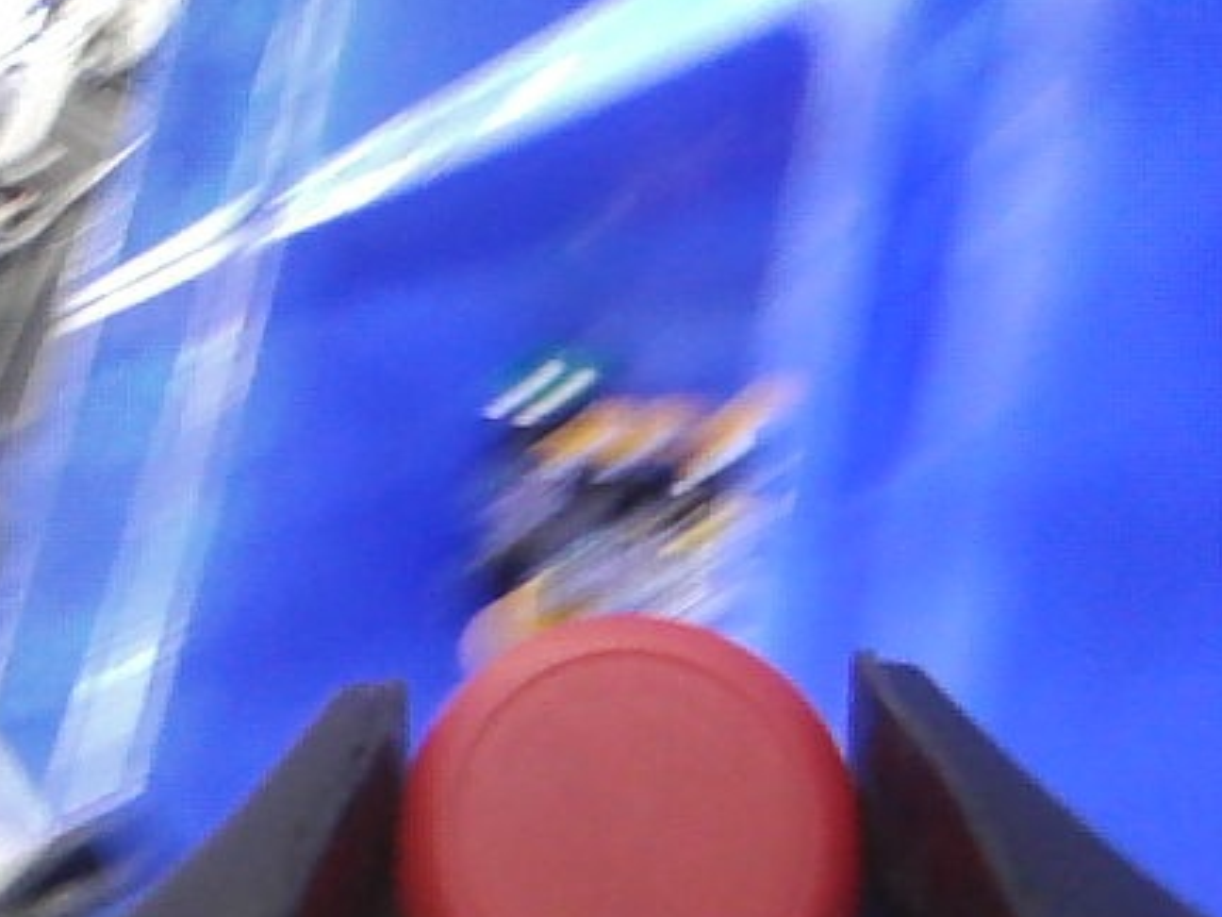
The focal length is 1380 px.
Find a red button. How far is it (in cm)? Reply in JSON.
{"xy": [626, 861], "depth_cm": 10.5}
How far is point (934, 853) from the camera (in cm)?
9.0
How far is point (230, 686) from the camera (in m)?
0.603
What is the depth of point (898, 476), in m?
0.256
